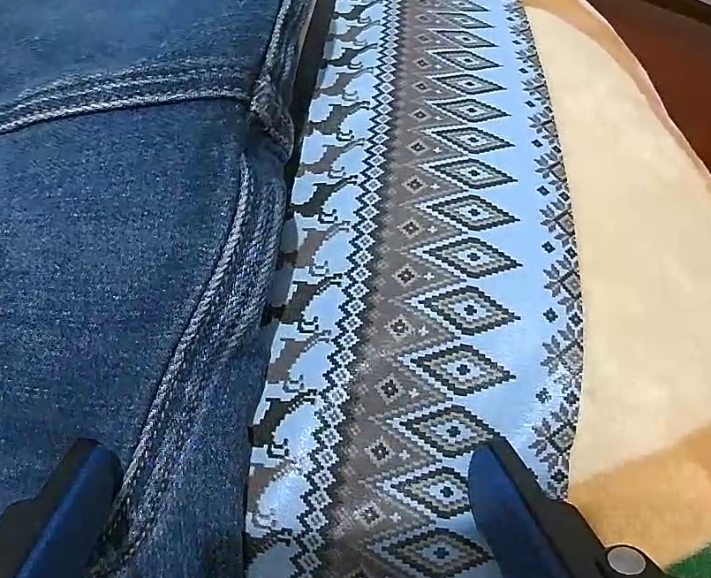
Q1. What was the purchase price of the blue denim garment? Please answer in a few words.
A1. It cannot be determined from the photograph.

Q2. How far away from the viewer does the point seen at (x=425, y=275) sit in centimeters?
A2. 13.3 centimeters

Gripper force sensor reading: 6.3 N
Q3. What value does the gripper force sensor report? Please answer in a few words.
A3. 6.3 N

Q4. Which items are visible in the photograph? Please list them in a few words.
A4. Denim garment, diamond-patterned item, cream-coloured fabric, dark gripper fingers.

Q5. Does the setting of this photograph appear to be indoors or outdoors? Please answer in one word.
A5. Indoors

